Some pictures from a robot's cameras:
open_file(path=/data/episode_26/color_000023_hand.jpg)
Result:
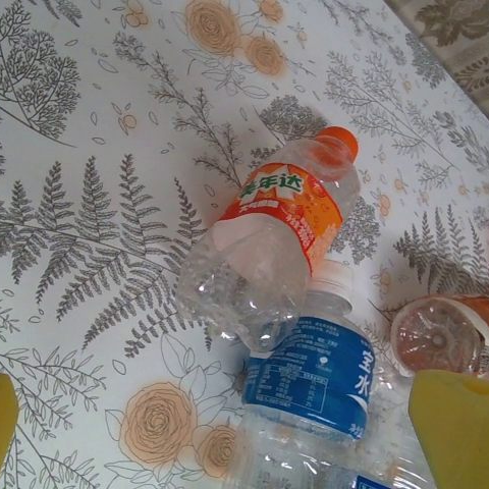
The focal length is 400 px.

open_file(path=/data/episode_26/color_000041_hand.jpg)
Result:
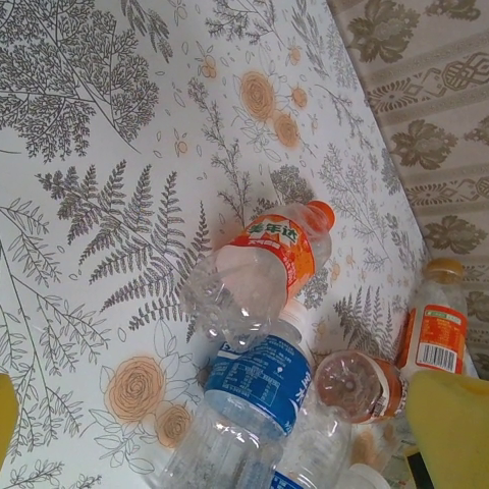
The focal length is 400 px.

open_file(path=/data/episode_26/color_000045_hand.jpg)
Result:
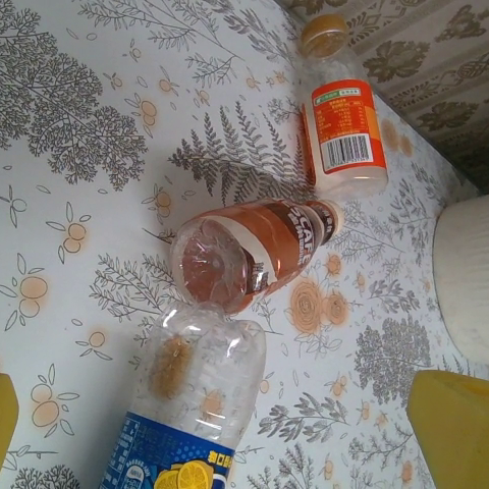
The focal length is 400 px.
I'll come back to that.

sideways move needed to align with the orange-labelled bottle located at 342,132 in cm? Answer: I'd say 10.5 cm right.
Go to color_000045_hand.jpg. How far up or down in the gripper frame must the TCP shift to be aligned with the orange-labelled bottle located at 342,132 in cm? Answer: Offset is 1.6 cm up.
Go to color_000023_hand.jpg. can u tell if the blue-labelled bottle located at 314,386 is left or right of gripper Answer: Looks like right.
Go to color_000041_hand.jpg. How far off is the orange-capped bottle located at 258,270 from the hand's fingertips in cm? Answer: It measures 14.5 cm.
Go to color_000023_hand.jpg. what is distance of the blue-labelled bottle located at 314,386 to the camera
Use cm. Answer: 17.7 cm.
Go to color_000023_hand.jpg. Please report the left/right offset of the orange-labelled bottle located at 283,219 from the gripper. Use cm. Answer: 3.4 cm right to line up with the orange-labelled bottle located at 283,219.
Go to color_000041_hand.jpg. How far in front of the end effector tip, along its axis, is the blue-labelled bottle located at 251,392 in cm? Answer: I'd say 10.2 cm.
